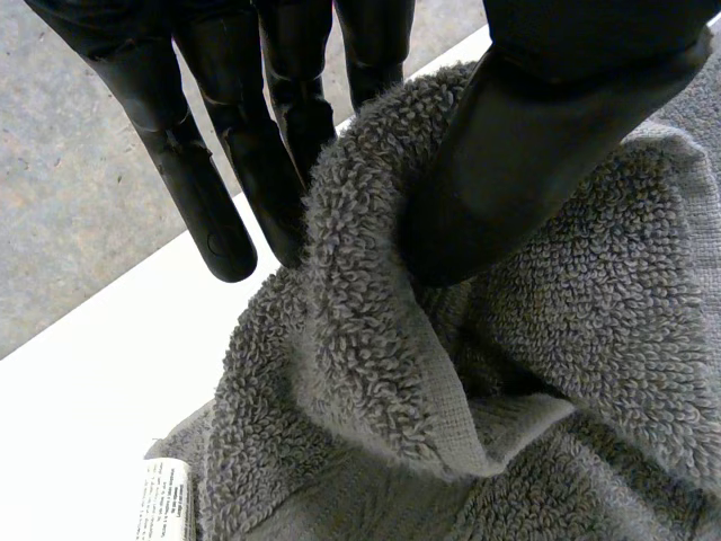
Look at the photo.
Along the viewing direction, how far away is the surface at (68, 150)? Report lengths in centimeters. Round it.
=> About 52 cm.
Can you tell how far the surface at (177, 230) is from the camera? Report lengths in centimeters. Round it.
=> About 60 cm.
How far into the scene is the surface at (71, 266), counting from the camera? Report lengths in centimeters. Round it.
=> About 55 cm.
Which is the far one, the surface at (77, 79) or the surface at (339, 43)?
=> The surface at (339, 43).
